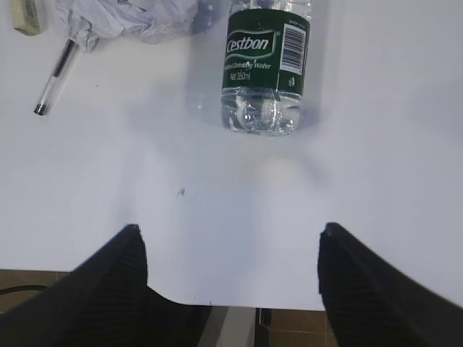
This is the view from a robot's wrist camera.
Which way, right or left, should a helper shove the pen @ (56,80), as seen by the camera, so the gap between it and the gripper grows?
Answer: left
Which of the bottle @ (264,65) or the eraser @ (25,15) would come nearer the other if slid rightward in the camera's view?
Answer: the eraser
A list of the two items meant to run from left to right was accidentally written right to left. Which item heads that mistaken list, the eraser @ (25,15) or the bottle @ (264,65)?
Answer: the bottle
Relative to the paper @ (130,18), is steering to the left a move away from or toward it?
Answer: toward
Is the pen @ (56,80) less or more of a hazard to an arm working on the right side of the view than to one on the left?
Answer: less
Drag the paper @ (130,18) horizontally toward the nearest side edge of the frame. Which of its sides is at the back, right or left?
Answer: right
